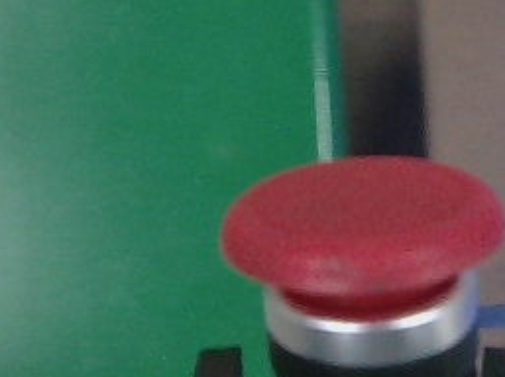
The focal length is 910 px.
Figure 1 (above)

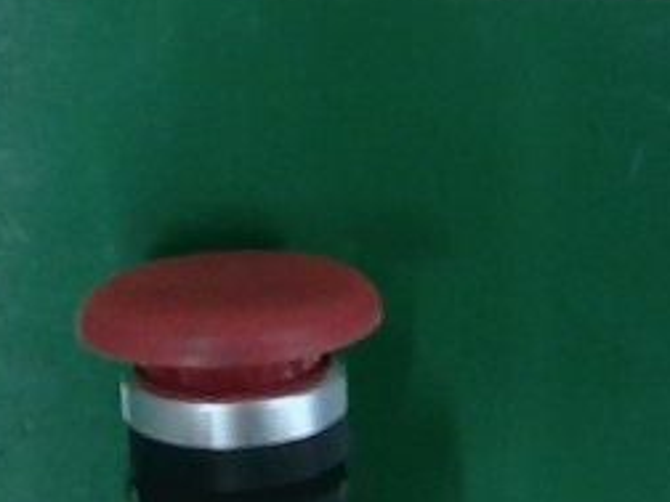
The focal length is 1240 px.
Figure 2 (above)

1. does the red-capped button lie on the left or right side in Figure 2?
Left.
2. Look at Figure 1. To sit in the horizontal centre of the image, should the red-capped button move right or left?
Left.
